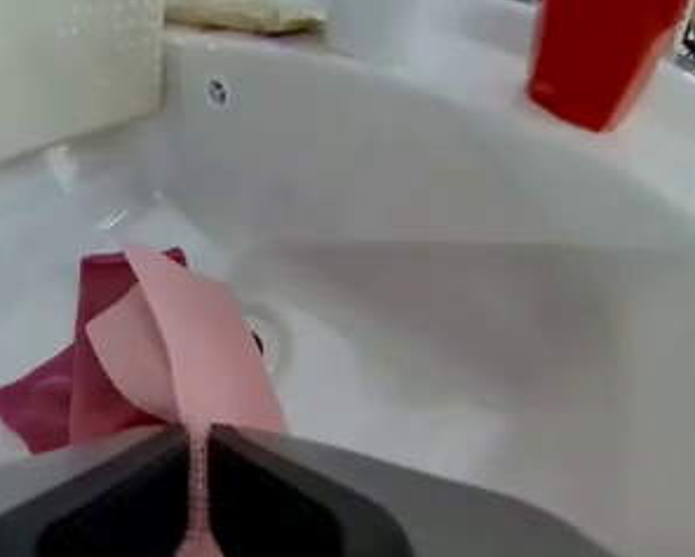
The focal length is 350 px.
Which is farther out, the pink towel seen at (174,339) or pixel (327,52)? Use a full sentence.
Of the pink towel seen at (174,339) and pixel (327,52), the one sitting further away is pixel (327,52).
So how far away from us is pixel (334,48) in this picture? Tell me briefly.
Pixel (334,48) has a depth from the camera of 17.7 centimeters.
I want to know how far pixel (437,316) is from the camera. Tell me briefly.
The camera is separated from pixel (437,316) by 20.9 centimeters.
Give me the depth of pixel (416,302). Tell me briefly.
Pixel (416,302) is at a depth of 21.3 centimeters.
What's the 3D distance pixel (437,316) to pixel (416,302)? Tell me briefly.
As the crow flies, pixel (437,316) to pixel (416,302) is 1.4 centimeters.
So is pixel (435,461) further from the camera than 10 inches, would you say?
no
